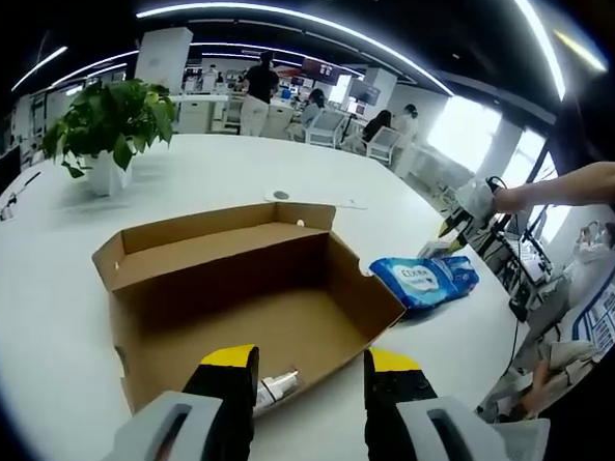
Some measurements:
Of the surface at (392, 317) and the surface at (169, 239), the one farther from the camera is the surface at (169, 239).
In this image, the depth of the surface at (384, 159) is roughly 290.2 cm.
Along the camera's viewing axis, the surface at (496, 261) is 157.0 cm out.
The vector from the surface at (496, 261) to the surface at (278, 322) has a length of 233.6 cm.
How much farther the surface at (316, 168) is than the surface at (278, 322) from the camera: 51.0 cm.
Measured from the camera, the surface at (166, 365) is 17.3 cm away.
